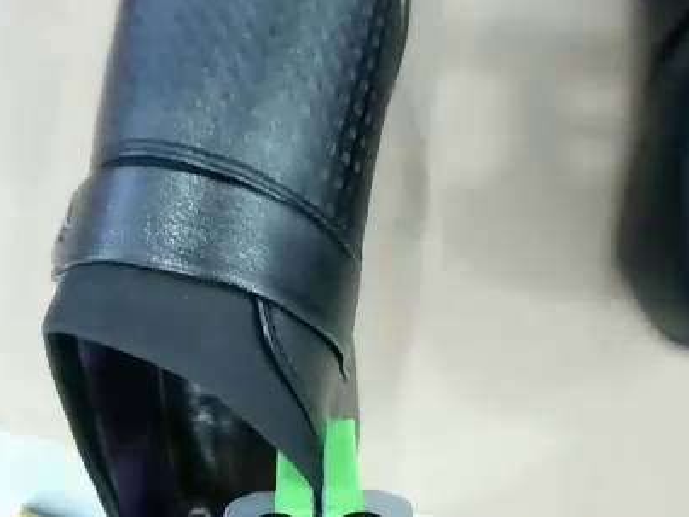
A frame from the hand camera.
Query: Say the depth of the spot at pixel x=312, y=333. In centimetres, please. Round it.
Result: 12 centimeters
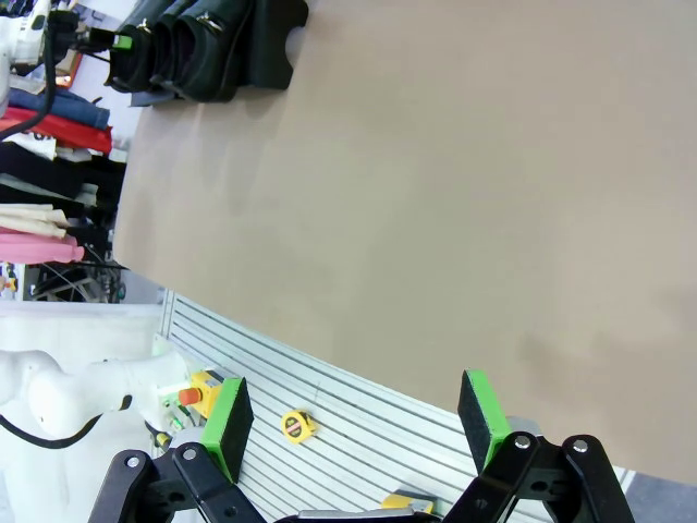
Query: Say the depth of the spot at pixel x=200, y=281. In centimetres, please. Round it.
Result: 65 centimeters
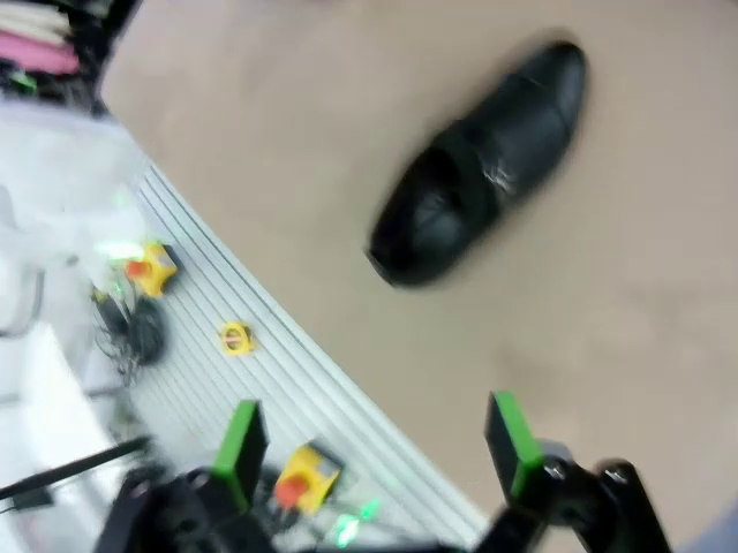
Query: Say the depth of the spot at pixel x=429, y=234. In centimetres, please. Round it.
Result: 31 centimeters
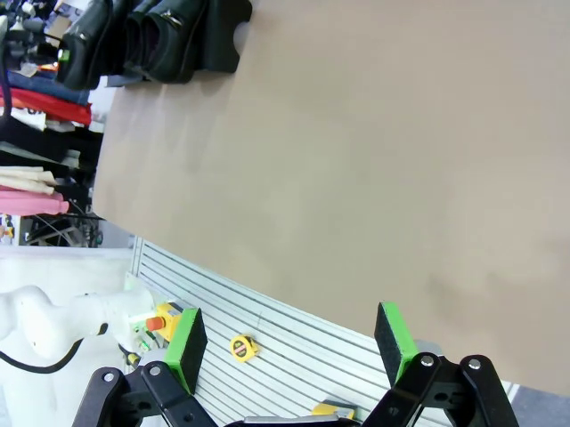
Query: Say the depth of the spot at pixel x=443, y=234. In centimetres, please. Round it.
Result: 37 centimeters
